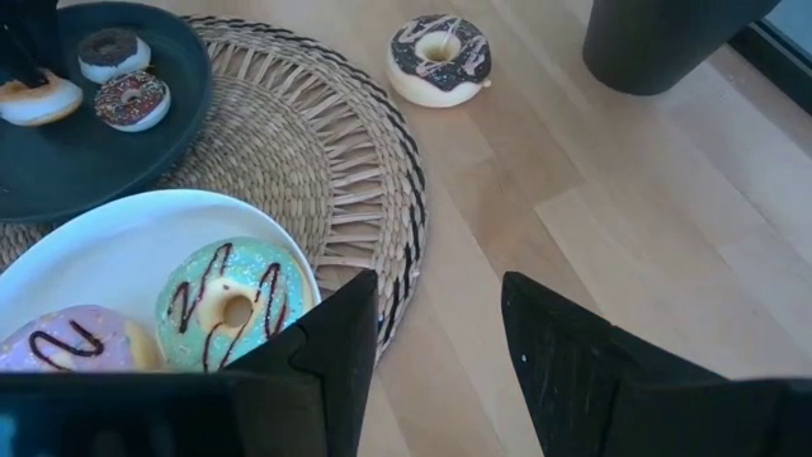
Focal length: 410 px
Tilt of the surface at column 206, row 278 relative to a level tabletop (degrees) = 11°
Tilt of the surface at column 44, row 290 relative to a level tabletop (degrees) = 45°
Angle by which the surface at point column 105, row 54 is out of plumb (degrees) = 89°
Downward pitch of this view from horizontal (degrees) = 65°
